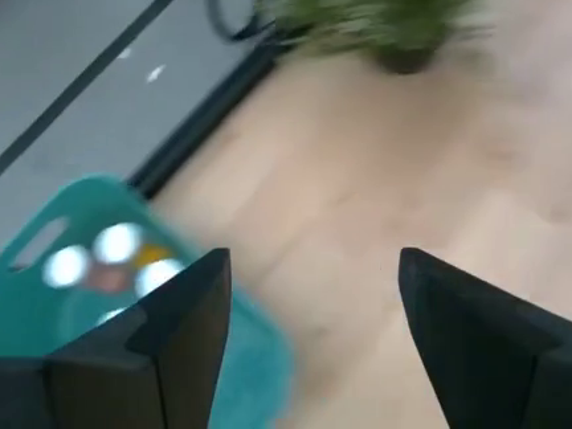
- Would a sideways shift to the camera's right take the gripper toward or away from the white cap near column 68, row 264?
= away from
- After a horizontal flip (left swapped with right), which half of the image would the white cap near column 68, row 264 be in, right or left?
= right
- Is the teal bin near column 24, row 317's pixel x-coordinate greater than half the image width?
= no
